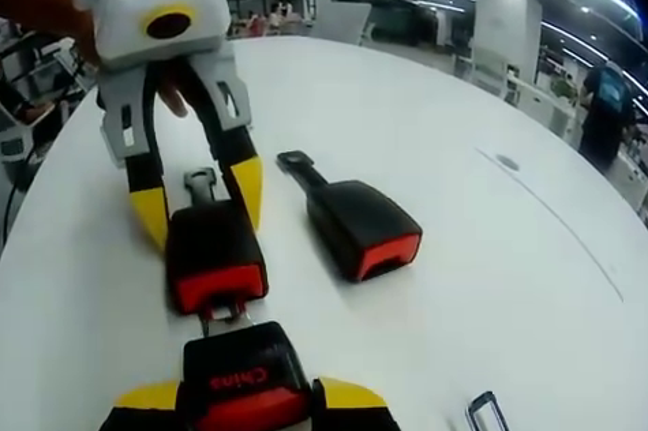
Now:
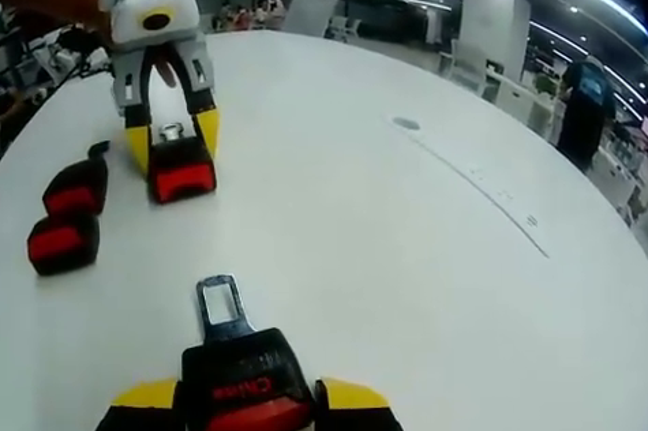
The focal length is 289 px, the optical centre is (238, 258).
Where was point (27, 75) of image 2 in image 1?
[43, 82]
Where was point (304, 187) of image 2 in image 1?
[477, 250]
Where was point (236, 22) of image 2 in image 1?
[250, 28]
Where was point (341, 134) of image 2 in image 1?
[465, 173]
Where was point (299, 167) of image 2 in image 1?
[459, 220]
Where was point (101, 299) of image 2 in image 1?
out of view
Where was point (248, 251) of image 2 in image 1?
[470, 342]
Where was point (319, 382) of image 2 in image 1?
on the gripper
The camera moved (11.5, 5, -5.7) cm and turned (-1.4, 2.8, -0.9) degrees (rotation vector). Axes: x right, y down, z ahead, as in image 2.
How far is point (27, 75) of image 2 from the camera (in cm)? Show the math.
Match in image 1: (43, 82)
Lens distortion: too large to triangulate
Depth by eye ≈ 138.8 cm
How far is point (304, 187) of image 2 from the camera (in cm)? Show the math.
Match in image 1: (477, 250)
Lens distortion: too large to triangulate
Depth by eye ≈ 22.4 cm
